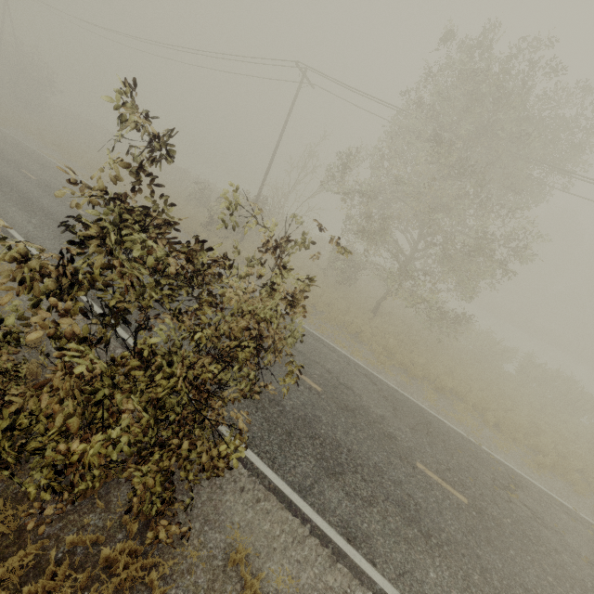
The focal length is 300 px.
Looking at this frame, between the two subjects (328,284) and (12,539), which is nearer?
(12,539)

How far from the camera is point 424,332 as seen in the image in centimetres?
2130

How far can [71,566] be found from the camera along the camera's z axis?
4.44 meters

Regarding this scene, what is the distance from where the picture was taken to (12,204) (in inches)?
525

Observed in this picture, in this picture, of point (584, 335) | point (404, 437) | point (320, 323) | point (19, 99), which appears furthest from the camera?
point (584, 335)

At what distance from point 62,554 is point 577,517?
46.1 ft

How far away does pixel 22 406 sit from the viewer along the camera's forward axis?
3.56 meters

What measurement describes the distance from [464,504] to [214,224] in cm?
2170

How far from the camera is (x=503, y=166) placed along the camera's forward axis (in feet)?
45.4

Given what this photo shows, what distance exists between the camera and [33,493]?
146 inches

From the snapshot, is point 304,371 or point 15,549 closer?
point 15,549

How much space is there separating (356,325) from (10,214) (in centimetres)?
1684

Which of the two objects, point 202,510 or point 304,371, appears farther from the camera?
point 304,371

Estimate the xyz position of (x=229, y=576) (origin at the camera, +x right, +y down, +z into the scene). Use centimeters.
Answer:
(-114, 474, 503)

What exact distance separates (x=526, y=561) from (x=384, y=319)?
13.4 m

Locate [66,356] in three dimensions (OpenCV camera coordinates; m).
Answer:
(-2.01, 0.52, 2.59)

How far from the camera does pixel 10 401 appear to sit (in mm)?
4281

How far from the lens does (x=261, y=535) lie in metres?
5.76

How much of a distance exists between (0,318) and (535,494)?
47.2ft

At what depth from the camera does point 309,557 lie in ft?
18.9

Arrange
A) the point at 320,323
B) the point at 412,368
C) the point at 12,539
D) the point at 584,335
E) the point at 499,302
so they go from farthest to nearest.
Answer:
the point at 499,302, the point at 584,335, the point at 320,323, the point at 412,368, the point at 12,539
